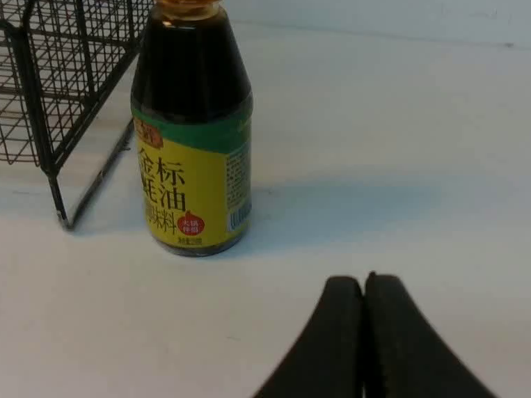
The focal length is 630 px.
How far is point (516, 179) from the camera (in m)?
0.422
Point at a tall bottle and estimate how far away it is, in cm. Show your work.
Position in the image: (192, 92)
Edge pixels: (134, 76), (247, 76)
Apparent size = 247 − 134 = 113 px
Physical size ≈ 5.0 cm
Depth = focal length × physical size / apparent size = 630 × 5.0 / 113 = 27.9 cm
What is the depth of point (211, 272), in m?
0.328
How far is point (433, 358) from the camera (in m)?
0.084
